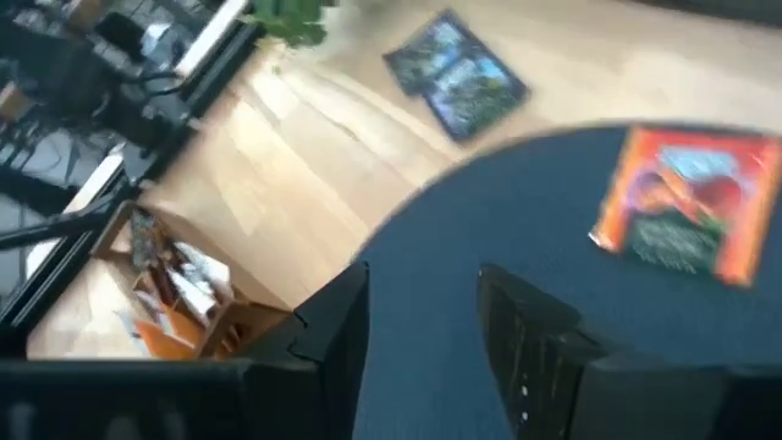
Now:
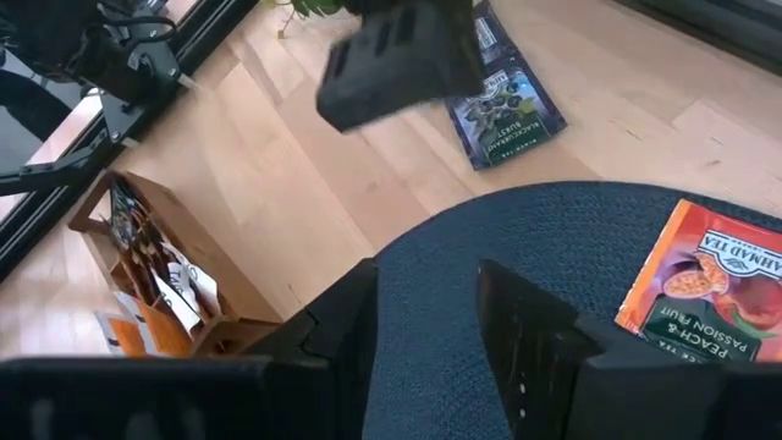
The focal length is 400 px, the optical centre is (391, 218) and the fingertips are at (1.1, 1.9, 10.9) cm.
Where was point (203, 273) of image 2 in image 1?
[216, 264]
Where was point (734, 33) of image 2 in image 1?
out of view
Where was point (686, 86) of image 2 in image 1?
[623, 38]
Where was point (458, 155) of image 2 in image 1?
[438, 134]
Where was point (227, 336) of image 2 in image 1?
[239, 320]
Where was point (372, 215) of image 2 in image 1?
[366, 200]
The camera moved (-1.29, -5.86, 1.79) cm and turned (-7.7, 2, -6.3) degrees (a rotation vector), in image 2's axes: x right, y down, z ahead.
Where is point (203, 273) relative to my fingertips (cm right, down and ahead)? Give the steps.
In image 1: (216, 264)
Lens distortion: small
Without the rotation = (216, 264) rotated by (7.7, -2, 6.3) degrees = (199, 190)
Parallax in y = 190 − 273 = -83 px
Pixels from centre = 190 − 218 = -28 px
Depth = (focal length × move down − pixels from centre × move ahead) / parallax = (400 × (-5.86) − (-28) × 1.79) / (-83) = (-2344 − (-50.12)) / (-83) = -2293.88 / (-83) = 27.6 cm
Right of the camera = (x − centre x) × depth / focal length = (203 − 391) × 27.6 / 400 = -13.0 cm
Down from the camera = (y − centre y) × depth / focal length = (273 − 218) × 27.6 / 400 = 3.8 cm
From the fingertips = (right, down, depth) − fingertips = (-13.0, 3.8, 27.6) − (1.1, 1.9, 10.9) = (-14.1, 1.9, 16.7) cm
If I closed now, would that point be between the fingertips? no
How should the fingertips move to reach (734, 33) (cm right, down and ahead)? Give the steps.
In image 1: out of view, so can't triangulate
Depth ≈ 22.4 cm
Right of the camera ≈ 19.5 cm
Down from the camera ≈ -10.5 cm
From the fingertips = (right, down, depth) − fingertips = (19.5, -10.5, 22.4) − (1.1, 1.9, 10.9) = (18.4, -12.4, 11.5) cm
If I closed now, would that point be between the fingertips? no
